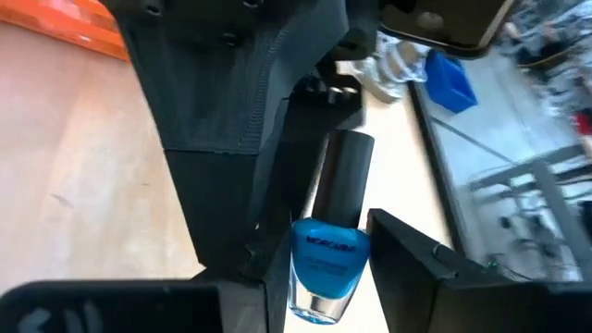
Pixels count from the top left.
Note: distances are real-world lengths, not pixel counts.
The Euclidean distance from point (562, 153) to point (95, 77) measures 2.76 m.
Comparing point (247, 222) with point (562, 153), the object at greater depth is point (562, 153).
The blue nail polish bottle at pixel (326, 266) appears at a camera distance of 0.09 m.
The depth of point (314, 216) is 0.09 m.
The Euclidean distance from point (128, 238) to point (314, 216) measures 0.15 m.
